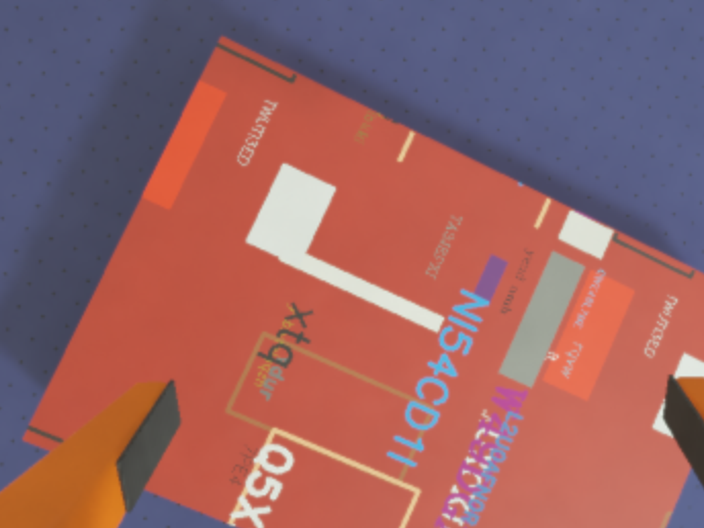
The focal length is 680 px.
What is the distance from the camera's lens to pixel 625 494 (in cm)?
23.4

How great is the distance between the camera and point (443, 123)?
0.888 feet

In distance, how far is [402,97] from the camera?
0.271m

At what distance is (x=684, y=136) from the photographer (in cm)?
27.4

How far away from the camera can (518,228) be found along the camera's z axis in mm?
235

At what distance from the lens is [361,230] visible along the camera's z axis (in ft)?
0.766

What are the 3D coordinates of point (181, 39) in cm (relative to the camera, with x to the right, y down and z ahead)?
(-6.4, -8.6, 26.9)

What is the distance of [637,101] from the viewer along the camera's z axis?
0.897 feet

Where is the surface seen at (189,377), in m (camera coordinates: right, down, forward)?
(-0.053, 0.038, 0.231)

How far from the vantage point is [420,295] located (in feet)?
0.766

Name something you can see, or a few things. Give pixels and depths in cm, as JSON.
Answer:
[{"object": "book", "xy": [400, 359], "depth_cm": 23.3}]
